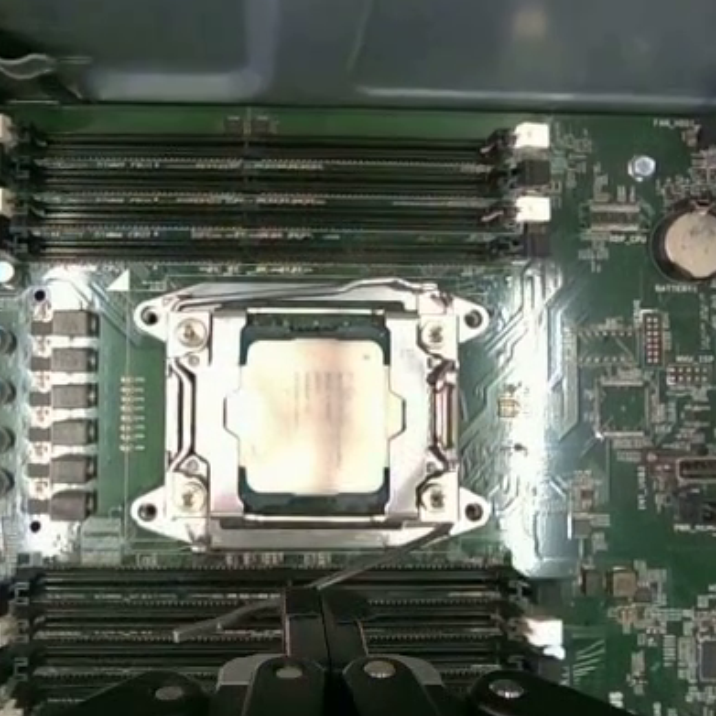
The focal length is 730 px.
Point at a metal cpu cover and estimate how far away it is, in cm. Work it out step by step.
Position in the image: (310, 390)
Edge pixels: (167, 414), (455, 414)
Size in pixels = 455 - 167 = 288 px
Physical size ~ 8.1 cm
Depth = focal length * physical size / size in pixels = 730 * 8.1 / 288 = 20.5 cm
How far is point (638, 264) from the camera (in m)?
0.217
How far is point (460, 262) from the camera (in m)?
0.213
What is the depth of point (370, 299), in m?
0.211
